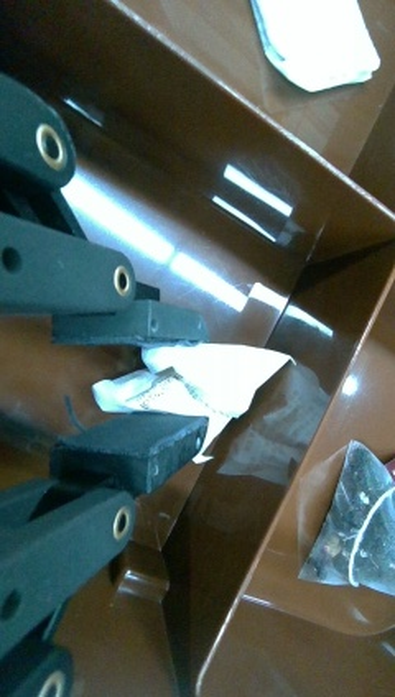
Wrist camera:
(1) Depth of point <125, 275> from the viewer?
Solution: It's 6.9 centimeters away.
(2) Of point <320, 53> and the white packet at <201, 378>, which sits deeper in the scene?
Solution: Looks like point <320, 53>.
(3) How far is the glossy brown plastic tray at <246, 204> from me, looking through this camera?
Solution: That's 11.5 centimeters.
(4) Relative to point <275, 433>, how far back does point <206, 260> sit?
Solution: Roughly 2.6 centimeters.
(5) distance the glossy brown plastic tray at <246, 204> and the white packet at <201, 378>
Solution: The distance is about 6.1 centimeters.
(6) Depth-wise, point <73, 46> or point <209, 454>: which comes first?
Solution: I'd say point <73, 46>.
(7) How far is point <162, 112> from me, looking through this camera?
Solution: Approximately 9.3 centimeters.
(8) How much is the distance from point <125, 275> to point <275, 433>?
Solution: About 6.0 centimeters apart.
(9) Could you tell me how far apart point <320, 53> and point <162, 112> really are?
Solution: approx 7.4 centimeters
